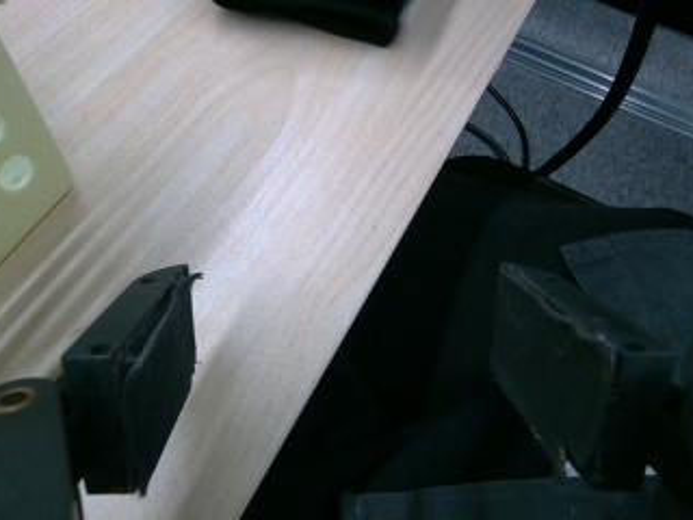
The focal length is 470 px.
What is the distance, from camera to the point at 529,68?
129.3cm

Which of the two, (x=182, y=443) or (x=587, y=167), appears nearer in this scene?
(x=182, y=443)

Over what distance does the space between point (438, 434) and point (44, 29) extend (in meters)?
0.233

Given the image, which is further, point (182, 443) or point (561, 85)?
point (561, 85)

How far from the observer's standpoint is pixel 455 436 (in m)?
0.224

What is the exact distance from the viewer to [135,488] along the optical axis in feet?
0.218

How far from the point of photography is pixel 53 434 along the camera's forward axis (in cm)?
5.4

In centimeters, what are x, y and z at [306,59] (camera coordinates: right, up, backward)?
(-1.5, 7.1, -16.7)

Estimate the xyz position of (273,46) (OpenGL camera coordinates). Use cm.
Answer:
(-2.6, 7.7, -16.7)

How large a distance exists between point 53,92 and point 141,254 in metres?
0.068

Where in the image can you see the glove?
[315, 16]

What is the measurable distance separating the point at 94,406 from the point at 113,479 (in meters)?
0.012

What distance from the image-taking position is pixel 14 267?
0.389ft

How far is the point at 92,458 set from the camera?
64 mm

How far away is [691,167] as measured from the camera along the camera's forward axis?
1219 mm

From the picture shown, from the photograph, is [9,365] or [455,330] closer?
[9,365]

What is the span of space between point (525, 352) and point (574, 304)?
0.50 inches

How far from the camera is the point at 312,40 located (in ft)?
0.562
